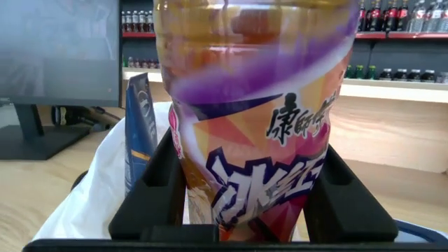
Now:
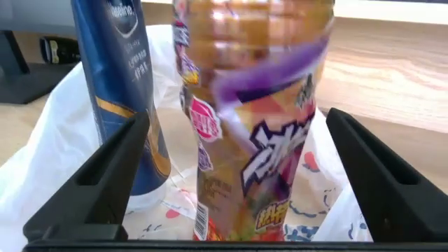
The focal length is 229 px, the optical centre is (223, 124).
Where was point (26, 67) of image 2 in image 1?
[42, 131]
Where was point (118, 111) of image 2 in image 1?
[141, 156]
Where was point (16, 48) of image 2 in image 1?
[37, 116]
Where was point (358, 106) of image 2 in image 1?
hidden
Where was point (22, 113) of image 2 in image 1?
[46, 167]
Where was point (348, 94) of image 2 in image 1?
hidden
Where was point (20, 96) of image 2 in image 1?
[43, 154]
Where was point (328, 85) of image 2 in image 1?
hidden
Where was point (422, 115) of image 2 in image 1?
[349, 148]
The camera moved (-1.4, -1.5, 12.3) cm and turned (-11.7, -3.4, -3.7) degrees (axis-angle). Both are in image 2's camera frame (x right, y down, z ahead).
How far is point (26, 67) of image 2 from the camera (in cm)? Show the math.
Match in image 1: (42, 131)
Lens distortion: small
Without the rotation = (42, 131) rotated by (11.7, 3.4, 3.7) degrees = (61, 73)
Disparity in x = 61 - 26 = 35 px
Pixels from centre = 61 - 223 = -162 px
Depth = (focal length × move right - pixels from centre × move ahead) / disparity = (229 × (-1.4) - (-162) × 12.3) / 35 = (-320.6 - (-1992.6)) / 35 = 1672 / 35 = 47.8 cm
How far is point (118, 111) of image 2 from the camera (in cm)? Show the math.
Match in image 1: (141, 156)
Lens distortion: small
Without the rotation = (141, 156) rotated by (11.7, 3.4, 3.7) degrees = (156, 104)
Disparity in x = 156 - 118 = 38 px
Pixels from centre = 156 - 223 = -67 px
Depth = (focal length × move right - pixels from centre × move ahead) / disparity = (229 × (-1.4) - (-67) × 12.3) / 38 = (-320.6 - (-824.1)) / 38 = 503.5 / 38 = 13.2 cm
